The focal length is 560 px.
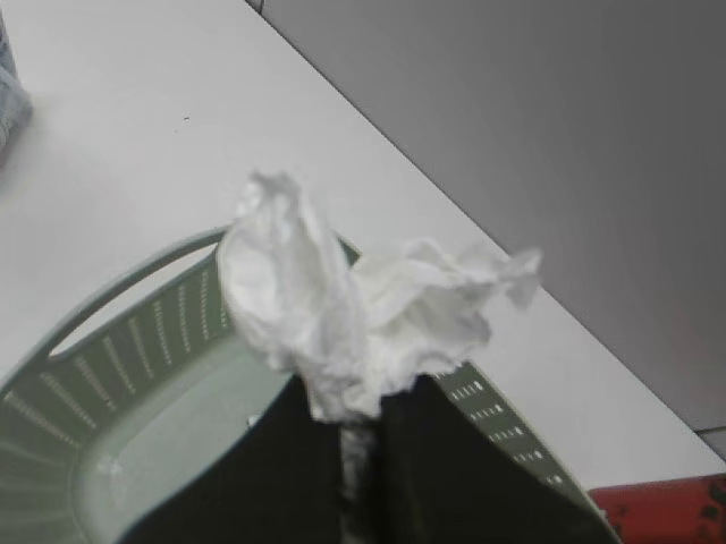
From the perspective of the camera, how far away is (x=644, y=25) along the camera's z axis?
0.329 metres

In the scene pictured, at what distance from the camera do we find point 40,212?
0.369 metres

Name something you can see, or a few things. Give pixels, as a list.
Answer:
- crumpled white waste paper (342, 312)
- pale green basket (126, 375)

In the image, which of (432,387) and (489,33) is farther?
(489,33)

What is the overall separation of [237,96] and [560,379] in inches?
13.54

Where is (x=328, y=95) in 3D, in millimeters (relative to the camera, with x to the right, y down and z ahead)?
(-33, -138, 493)

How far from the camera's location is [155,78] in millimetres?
447

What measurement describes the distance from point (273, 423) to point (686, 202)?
37.3 centimetres

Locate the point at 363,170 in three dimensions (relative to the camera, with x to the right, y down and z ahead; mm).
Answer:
(-2, -68, 470)

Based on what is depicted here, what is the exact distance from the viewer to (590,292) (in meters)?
0.465

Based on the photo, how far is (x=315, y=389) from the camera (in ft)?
0.292

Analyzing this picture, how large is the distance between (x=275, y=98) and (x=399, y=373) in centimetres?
41.7

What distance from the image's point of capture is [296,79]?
19.29 inches

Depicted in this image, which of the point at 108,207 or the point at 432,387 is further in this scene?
the point at 108,207

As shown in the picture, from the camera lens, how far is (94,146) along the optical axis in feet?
1.323

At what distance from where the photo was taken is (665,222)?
390mm

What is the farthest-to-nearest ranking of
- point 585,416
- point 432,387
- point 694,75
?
point 585,416
point 694,75
point 432,387

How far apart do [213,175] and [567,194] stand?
10.64 inches
